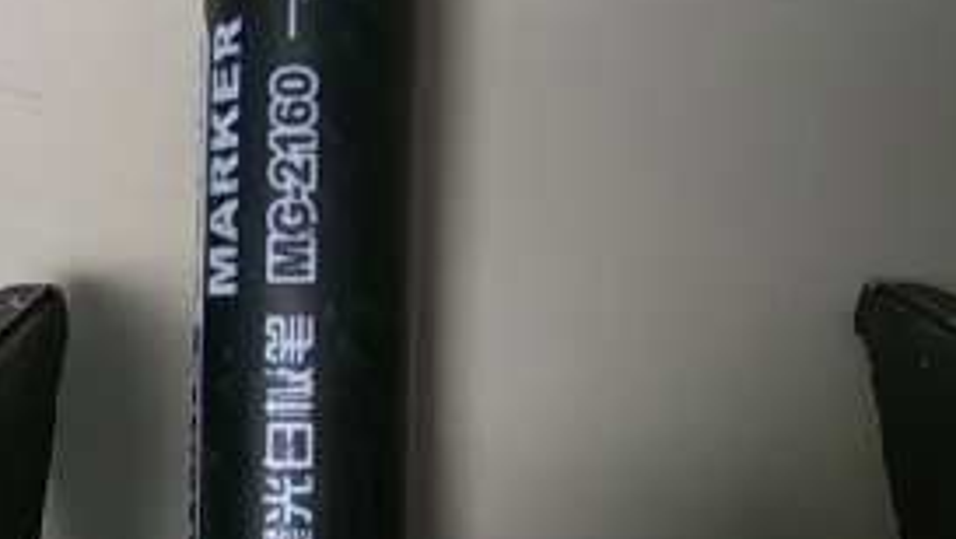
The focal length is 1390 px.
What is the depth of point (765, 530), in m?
0.12
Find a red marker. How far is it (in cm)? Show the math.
Pixel: (299, 295)
Edge pixels: (202, 297), (412, 302)
Apparent size = √((412 - 202)² + (302 - 297)²) = 210 px
Real size ≈ 1.8 cm
Distance from the camera = focal length · real size / apparent size = 1390 · 1.8 / 210 = 11.9 cm
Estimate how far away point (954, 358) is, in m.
0.10
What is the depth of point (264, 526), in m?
0.11
